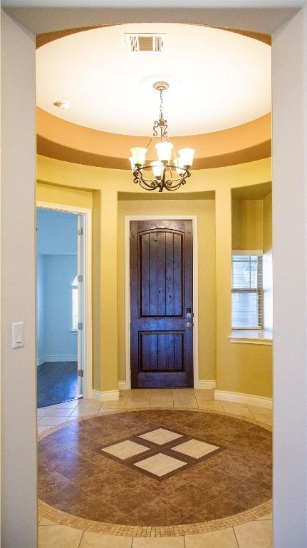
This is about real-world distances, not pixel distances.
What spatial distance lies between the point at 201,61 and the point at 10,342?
242cm

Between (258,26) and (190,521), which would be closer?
(258,26)

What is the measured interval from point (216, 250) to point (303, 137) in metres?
3.28

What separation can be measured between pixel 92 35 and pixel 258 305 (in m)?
3.92

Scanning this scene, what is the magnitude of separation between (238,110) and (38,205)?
92.1 inches

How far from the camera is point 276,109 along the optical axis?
1.90 meters

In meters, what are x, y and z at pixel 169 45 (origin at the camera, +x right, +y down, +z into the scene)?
(0.11, -1.55, 2.85)

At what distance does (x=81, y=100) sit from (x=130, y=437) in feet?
10.1

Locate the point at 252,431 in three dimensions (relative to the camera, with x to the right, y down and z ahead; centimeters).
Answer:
(94, 149, 398)

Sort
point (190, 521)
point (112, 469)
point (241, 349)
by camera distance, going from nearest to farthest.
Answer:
point (190, 521)
point (112, 469)
point (241, 349)

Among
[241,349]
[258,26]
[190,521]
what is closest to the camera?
[258,26]

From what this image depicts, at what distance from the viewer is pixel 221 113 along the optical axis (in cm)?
404

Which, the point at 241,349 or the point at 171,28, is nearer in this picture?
the point at 171,28

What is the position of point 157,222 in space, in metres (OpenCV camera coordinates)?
(0.06, -0.68, 5.50)

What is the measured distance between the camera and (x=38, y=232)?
7.05 m

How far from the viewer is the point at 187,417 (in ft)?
14.5

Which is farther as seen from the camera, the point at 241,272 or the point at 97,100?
the point at 241,272

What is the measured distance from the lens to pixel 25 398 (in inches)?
73.1

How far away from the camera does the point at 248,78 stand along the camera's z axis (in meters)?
3.29

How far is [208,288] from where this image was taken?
5.52m

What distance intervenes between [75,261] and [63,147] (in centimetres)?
390

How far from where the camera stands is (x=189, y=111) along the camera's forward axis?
400 cm

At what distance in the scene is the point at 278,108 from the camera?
6.19 ft
